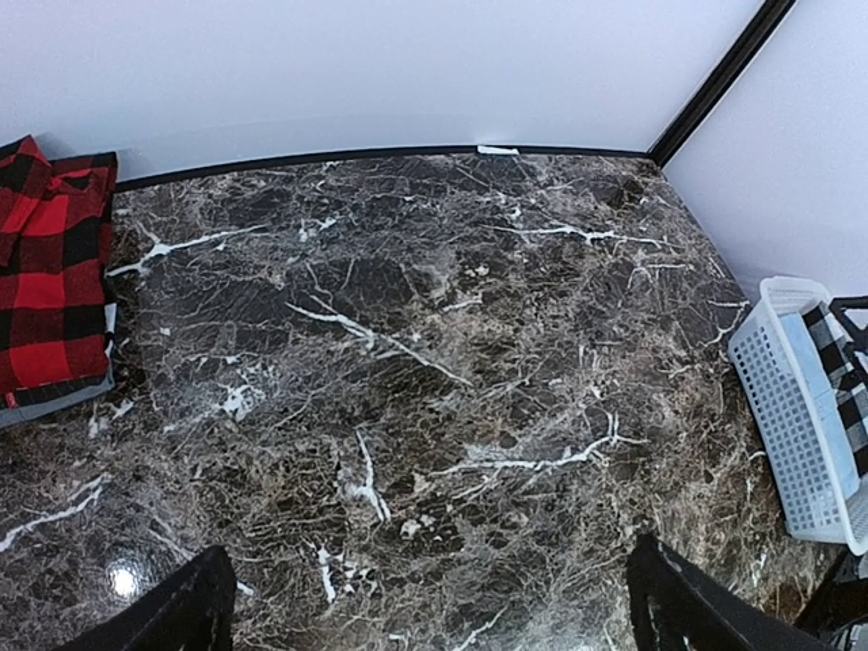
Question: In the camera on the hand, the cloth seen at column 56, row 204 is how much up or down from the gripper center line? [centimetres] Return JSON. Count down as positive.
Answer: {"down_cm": -6.2}

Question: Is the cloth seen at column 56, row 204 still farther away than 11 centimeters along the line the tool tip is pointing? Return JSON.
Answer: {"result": true}

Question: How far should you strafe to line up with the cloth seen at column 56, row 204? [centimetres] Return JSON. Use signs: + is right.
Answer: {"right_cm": -29.3}

